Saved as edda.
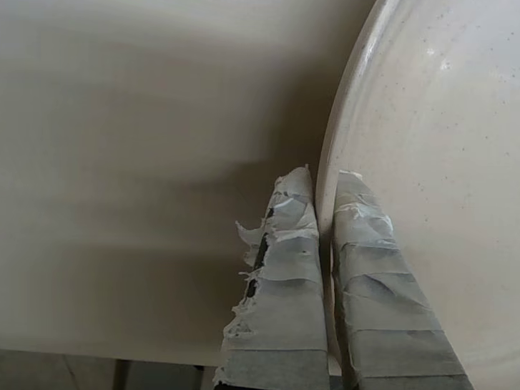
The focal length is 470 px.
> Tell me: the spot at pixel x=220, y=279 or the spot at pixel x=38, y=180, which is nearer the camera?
the spot at pixel x=38, y=180
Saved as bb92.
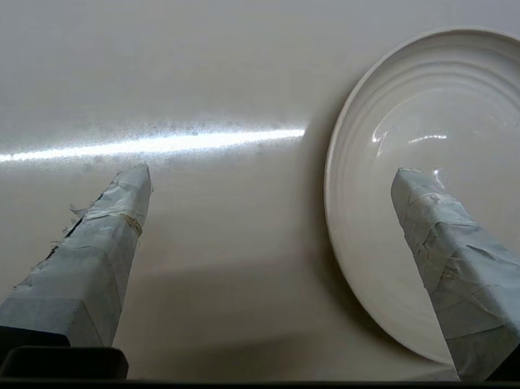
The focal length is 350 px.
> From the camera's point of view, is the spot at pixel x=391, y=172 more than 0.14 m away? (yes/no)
yes
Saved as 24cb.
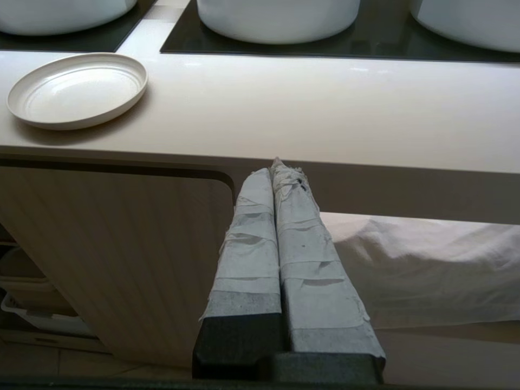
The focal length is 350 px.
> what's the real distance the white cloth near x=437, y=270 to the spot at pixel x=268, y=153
roughly 0.483 m
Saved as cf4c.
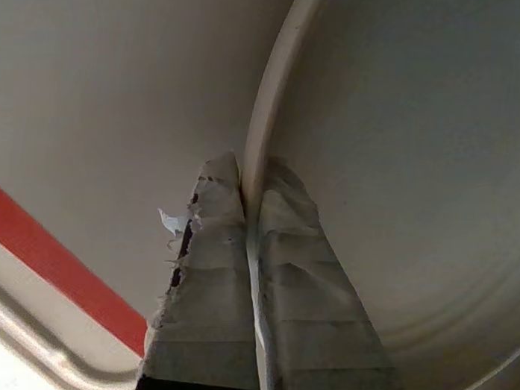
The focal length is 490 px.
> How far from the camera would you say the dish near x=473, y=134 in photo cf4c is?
roughly 0.220 m
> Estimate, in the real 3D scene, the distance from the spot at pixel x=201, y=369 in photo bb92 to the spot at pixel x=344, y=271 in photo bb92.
roughly 0.100 m
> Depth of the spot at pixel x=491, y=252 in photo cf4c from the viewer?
roughly 0.234 m
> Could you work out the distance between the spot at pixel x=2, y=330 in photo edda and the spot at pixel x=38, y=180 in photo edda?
roughly 0.060 m
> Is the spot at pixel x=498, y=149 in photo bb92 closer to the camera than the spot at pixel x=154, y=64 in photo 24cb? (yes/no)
yes
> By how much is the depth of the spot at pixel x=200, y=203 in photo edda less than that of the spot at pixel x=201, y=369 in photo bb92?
0.033 m
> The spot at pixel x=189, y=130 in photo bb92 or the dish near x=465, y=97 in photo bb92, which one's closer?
the spot at pixel x=189, y=130 in photo bb92
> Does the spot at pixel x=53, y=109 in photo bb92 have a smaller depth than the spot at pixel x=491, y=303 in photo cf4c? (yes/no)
yes
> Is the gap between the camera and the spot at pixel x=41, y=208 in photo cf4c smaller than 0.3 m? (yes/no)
yes
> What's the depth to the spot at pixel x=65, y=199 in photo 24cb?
roughly 0.500 m
